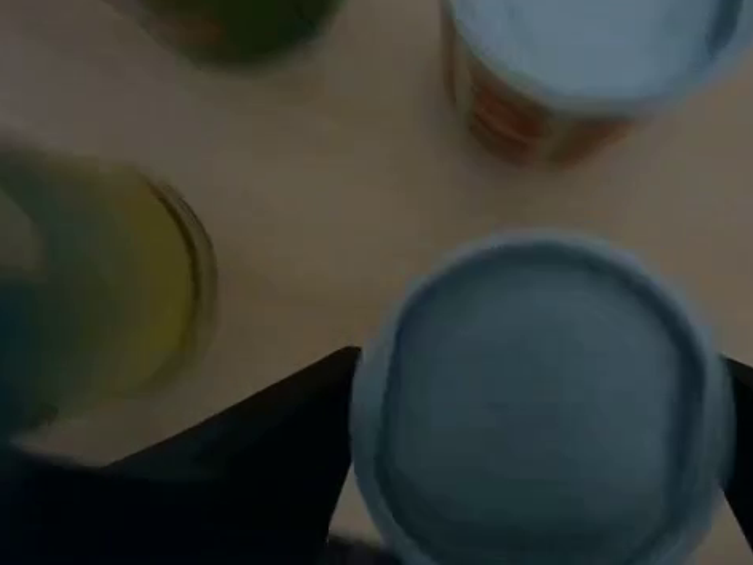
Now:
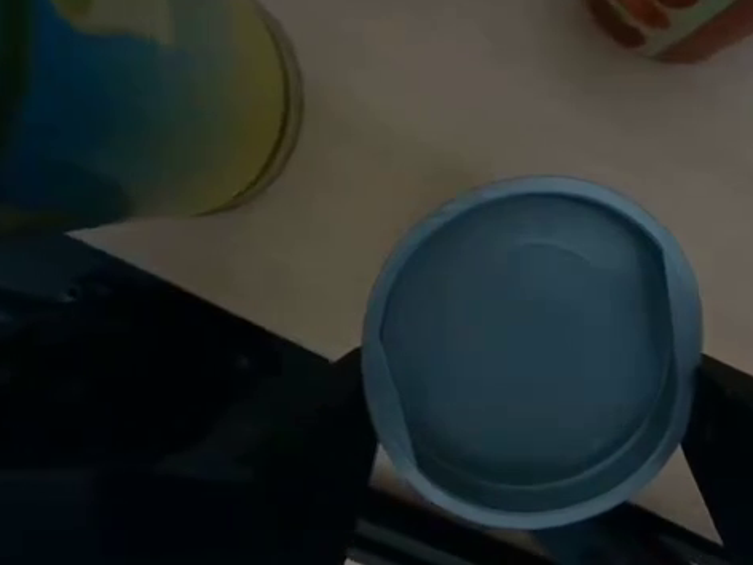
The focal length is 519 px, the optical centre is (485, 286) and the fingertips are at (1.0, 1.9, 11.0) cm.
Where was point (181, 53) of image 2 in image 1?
[56, 277]
